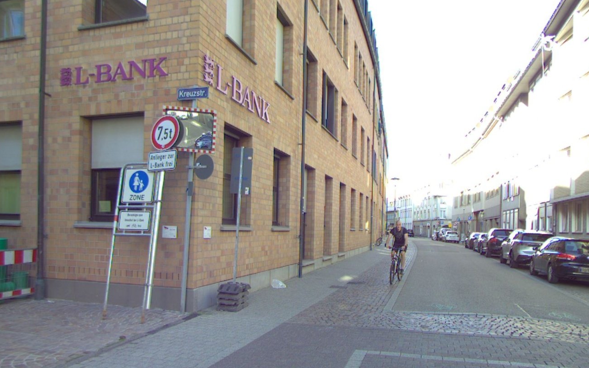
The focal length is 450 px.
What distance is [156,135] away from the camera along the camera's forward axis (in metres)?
7.51

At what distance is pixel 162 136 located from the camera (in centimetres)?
747

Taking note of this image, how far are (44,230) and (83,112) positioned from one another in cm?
240

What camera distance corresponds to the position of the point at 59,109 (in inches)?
350

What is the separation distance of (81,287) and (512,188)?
35055 mm

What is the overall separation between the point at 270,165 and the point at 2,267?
24.4 feet

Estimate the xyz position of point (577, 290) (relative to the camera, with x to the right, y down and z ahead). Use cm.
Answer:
(762, 276, 1216)

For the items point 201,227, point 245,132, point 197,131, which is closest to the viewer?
point 197,131

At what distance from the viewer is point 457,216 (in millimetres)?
61757

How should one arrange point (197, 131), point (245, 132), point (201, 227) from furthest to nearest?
1. point (245, 132)
2. point (201, 227)
3. point (197, 131)

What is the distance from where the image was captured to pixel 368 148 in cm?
3371

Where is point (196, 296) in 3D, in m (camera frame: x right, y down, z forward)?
(-1.81, 1.99, 8.07)

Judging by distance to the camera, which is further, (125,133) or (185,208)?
(125,133)

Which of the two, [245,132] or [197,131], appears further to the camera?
[245,132]

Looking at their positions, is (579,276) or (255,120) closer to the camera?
(255,120)

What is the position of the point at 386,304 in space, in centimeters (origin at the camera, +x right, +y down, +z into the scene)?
(183, 229, 879)

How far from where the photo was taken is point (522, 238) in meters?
18.9

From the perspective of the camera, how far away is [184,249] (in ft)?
25.5

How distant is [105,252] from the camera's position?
744 centimetres

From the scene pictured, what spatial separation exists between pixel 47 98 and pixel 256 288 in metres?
5.97

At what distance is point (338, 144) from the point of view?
68.5 ft

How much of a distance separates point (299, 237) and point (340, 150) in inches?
300

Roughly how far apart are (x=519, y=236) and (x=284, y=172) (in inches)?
454
